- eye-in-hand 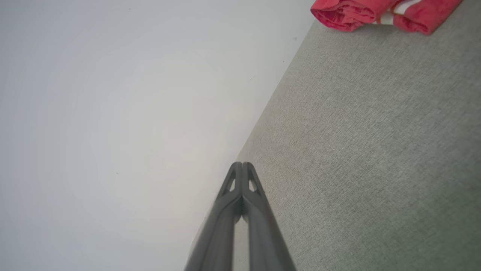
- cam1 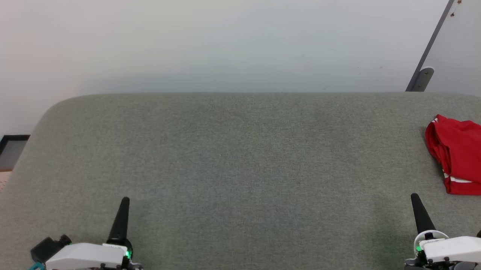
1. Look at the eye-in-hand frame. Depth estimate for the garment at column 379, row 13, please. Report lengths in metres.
0.141 metres
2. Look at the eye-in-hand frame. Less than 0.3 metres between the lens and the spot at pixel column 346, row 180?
Yes
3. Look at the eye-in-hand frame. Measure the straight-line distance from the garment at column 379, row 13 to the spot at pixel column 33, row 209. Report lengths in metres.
0.952 metres
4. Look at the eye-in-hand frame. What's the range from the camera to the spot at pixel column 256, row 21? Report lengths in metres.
0.489 metres
